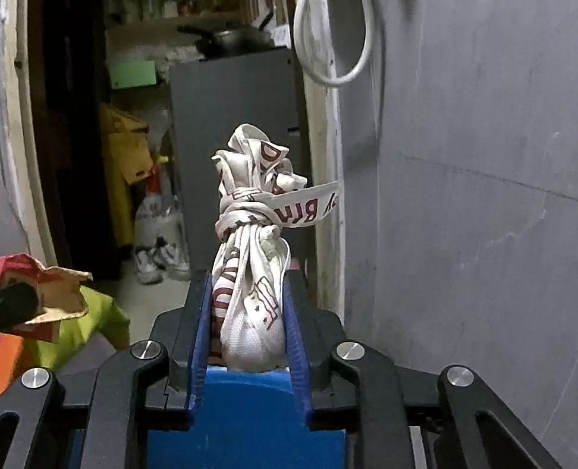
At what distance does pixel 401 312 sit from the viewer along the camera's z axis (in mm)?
813

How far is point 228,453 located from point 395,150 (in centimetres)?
63.9

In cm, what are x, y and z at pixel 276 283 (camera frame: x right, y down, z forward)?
(-0.3, 1.5, 11.0)

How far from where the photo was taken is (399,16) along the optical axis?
1.949 ft

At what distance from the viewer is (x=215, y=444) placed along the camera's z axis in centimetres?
38.9

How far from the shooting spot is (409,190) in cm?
71.5

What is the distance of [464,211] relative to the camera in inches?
21.74

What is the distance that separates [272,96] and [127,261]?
109.9 centimetres

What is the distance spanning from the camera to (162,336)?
8.4 cm

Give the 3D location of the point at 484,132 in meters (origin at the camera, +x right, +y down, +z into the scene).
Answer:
(0.292, -0.136, 0.467)

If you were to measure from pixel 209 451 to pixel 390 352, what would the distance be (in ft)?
1.992

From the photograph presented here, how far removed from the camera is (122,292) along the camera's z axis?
4.650 ft

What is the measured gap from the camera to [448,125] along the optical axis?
0.551 metres

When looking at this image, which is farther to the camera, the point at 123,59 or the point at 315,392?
the point at 123,59

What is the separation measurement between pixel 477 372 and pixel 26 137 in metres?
1.038

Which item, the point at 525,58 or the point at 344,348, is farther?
the point at 525,58

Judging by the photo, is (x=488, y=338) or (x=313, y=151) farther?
(x=313, y=151)
